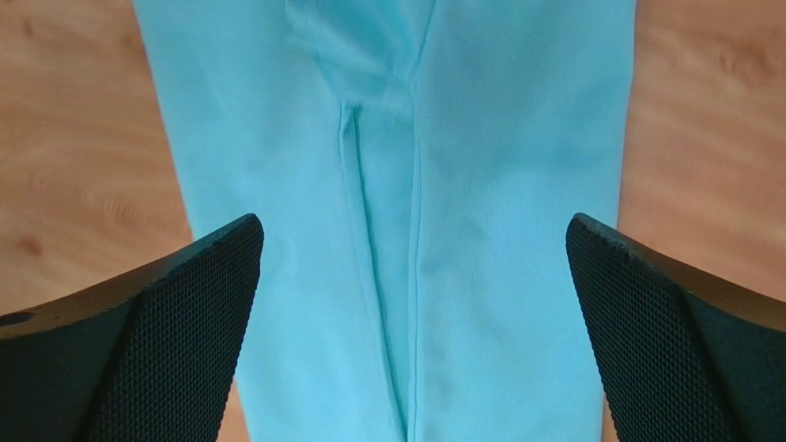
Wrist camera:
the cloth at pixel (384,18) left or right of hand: left
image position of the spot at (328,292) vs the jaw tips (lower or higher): lower
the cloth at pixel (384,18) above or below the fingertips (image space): above
